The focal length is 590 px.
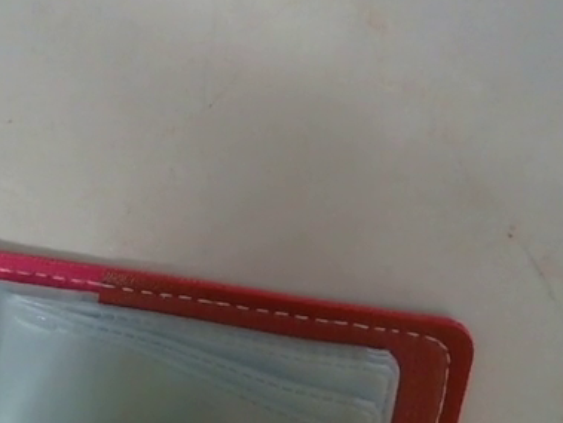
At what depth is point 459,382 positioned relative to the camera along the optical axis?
94mm

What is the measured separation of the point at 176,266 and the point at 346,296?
2.7 cm

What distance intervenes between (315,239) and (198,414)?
0.113 ft

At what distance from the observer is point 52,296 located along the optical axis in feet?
0.300

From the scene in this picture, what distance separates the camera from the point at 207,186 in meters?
0.091

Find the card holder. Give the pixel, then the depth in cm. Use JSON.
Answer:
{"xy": [422, 376], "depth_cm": 9.3}

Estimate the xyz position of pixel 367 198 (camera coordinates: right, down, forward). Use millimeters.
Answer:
(13, -2, 92)

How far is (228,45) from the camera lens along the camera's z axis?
8.9cm

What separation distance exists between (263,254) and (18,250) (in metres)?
0.040

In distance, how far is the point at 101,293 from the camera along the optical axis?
0.091m

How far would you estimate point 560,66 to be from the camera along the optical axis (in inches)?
3.56

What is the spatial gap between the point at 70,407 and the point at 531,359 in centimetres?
7.5

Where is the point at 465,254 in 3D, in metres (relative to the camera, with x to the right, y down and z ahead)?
(0.028, 0.007, 0.093)

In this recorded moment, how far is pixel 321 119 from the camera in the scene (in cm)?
9.0

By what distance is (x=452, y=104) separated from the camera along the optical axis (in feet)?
0.297
